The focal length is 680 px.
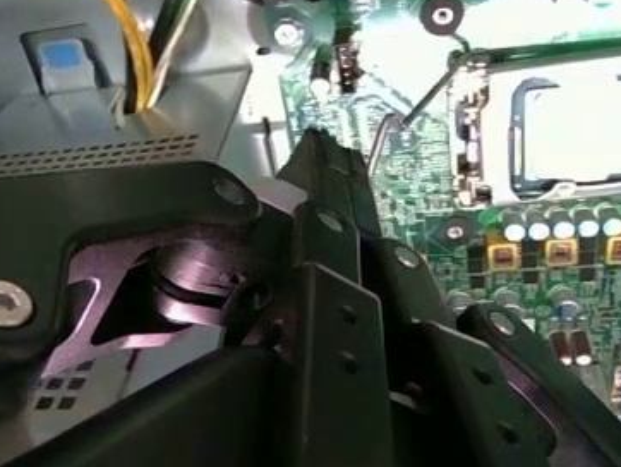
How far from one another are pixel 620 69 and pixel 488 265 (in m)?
0.07

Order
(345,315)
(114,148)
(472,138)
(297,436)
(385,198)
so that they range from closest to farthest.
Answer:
(297,436) < (345,315) < (114,148) < (472,138) < (385,198)

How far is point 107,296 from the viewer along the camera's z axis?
100 mm

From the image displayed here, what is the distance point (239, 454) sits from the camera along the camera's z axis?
0.239 ft

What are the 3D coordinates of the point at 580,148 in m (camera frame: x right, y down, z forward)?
(0.079, -0.025, 0.203)

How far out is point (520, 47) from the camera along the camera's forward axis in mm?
192

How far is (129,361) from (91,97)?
0.416ft

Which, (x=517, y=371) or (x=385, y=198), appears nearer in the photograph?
(x=517, y=371)

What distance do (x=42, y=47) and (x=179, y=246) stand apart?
0.467 feet

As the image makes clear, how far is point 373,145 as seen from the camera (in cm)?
21.6

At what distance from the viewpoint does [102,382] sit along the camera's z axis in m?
0.12

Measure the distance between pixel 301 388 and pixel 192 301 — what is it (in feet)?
0.14

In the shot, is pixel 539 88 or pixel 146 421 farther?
pixel 539 88

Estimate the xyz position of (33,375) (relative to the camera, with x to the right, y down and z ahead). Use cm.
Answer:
(-3.0, 1.5, 7.1)

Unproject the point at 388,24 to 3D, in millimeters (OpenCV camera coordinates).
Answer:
(22, -59, 192)

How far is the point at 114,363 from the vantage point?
11.8cm

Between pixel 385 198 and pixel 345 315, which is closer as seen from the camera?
pixel 345 315

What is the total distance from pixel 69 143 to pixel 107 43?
41 mm

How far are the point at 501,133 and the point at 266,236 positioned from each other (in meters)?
0.11

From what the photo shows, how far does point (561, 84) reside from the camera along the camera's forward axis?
192 mm

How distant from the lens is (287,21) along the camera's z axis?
19.2cm

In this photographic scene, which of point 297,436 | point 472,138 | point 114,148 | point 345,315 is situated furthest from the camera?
point 472,138

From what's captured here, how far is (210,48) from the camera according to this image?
21.1 centimetres
